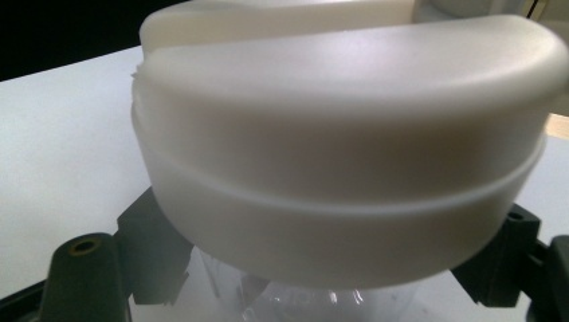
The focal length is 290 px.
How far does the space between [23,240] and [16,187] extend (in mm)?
54

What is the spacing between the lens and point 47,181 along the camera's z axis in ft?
0.625

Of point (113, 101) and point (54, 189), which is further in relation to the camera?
point (113, 101)

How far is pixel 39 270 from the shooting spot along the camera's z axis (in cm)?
13.9

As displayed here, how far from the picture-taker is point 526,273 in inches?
2.76

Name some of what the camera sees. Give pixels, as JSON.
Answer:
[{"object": "wide white cap", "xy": [349, 154]}, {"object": "clear bottle", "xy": [302, 298]}]

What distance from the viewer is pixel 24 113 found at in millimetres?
266

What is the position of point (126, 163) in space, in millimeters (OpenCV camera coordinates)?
(-112, 2, 206)

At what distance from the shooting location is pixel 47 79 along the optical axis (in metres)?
0.332

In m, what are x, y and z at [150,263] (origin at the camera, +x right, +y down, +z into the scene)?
(-0.032, 0.025, 0.070)

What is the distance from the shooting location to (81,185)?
187mm

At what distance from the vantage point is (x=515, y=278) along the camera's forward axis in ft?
0.237

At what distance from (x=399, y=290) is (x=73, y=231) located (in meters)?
0.171

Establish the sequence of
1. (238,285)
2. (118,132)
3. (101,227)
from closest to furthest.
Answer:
(238,285)
(101,227)
(118,132)

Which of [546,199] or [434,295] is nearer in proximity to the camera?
[434,295]

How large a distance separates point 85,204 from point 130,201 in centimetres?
2.7

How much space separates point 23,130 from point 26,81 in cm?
13.4

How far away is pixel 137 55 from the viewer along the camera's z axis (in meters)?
0.403
